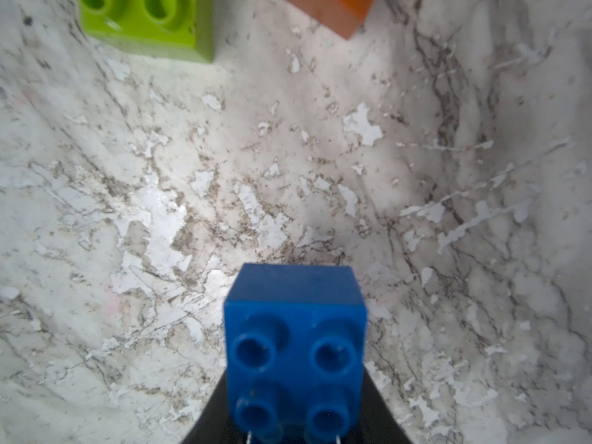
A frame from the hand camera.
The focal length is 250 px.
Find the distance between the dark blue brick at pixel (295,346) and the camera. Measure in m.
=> 0.059
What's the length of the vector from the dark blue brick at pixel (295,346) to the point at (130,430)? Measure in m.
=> 0.153
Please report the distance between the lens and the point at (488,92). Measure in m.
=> 0.097
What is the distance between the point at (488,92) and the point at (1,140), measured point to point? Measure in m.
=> 0.187
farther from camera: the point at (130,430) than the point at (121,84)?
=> yes
